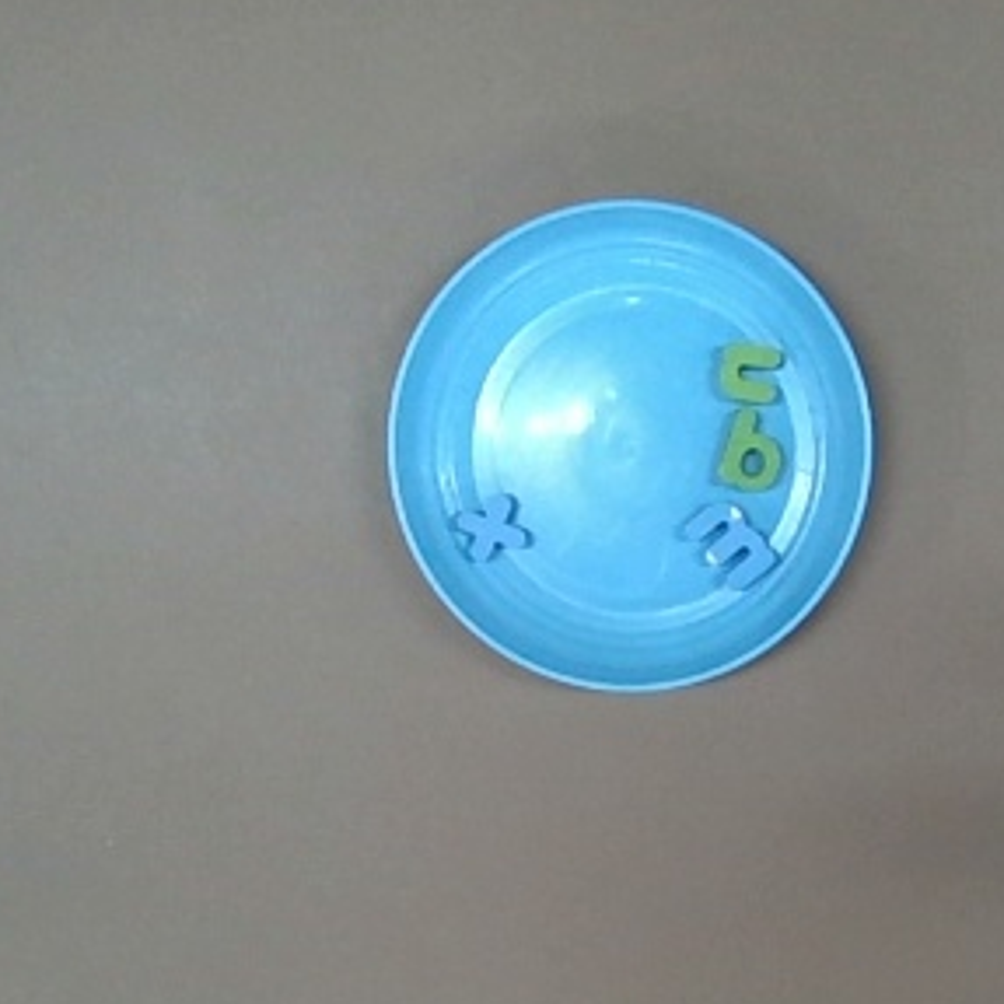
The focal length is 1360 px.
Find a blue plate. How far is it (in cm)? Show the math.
Position in the image: (627, 407)
Edges: (414, 338), (849, 555)
Apparent span = √((849 - 414)² + (555 - 338)²) = 486 px
Actual span ≈ 20.0 cm
Distance = focal length × actual span / apparent span = 1360 × 20.0 / 486 = 56.0 cm
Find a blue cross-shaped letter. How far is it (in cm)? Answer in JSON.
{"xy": [488, 522], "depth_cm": 57.7}
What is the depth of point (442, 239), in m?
0.57
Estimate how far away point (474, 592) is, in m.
0.58
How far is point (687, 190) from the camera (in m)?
0.56
